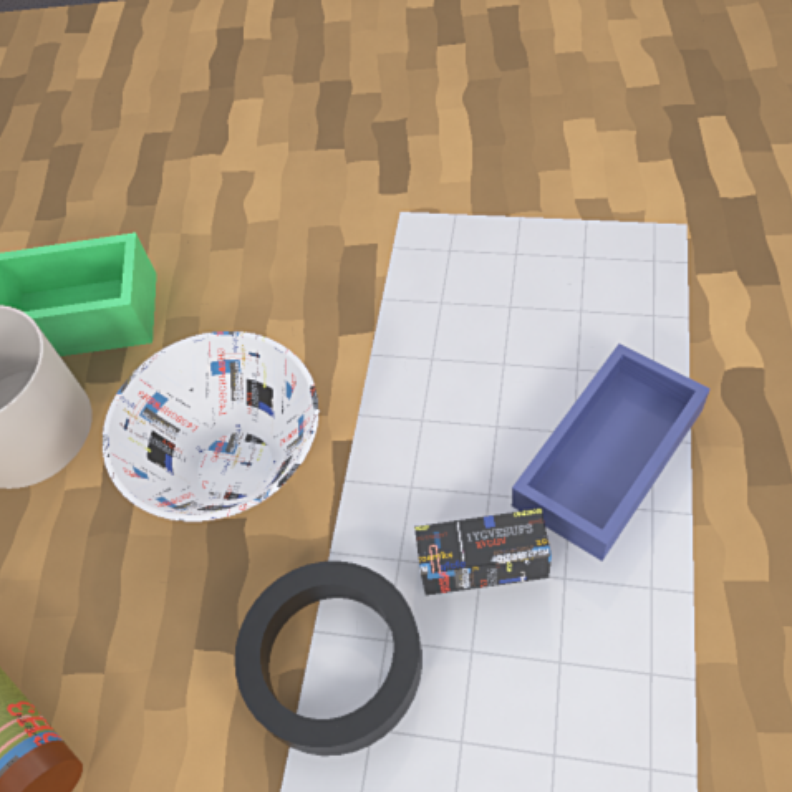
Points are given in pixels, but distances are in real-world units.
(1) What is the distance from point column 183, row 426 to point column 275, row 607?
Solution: 14.8 cm
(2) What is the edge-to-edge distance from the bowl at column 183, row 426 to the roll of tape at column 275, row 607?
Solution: 4.4 cm
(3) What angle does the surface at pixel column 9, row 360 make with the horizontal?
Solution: 89 degrees
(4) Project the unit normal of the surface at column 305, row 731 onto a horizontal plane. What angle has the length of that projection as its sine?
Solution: 0 degrees
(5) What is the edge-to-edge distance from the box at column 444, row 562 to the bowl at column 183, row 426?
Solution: 7.6 cm
